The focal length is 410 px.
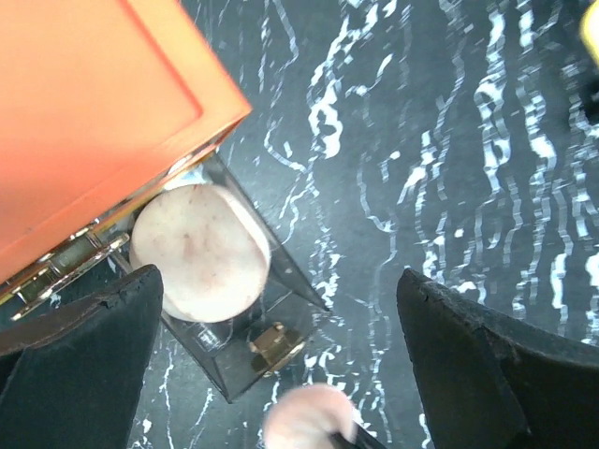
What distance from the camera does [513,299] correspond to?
37.6cm

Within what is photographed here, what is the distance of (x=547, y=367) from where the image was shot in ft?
0.218

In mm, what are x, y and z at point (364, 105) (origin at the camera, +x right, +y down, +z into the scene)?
(51, -94, 322)

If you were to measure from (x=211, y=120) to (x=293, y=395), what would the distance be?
4.90 inches

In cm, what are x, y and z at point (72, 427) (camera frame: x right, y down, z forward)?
(-4.9, 4.4, 8.4)

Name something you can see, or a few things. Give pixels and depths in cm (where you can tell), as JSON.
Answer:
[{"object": "seated disc", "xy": [199, 252], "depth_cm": 24.7}, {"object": "orange box", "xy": [36, 122], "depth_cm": 12.1}, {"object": "clear tray", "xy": [219, 360]}]

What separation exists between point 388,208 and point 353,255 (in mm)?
49

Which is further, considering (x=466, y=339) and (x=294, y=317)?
(x=294, y=317)

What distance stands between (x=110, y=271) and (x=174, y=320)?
5.3cm

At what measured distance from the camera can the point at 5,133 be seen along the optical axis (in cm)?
11.9

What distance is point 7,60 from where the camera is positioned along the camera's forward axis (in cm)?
11.9

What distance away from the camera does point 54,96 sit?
123mm

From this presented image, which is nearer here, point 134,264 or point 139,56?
point 139,56

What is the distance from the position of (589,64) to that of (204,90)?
427 mm

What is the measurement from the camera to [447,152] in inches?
13.74

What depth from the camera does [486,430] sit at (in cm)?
8.6

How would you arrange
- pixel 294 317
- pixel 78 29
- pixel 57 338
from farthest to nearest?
1. pixel 294 317
2. pixel 78 29
3. pixel 57 338

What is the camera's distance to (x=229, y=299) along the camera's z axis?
9.73 inches
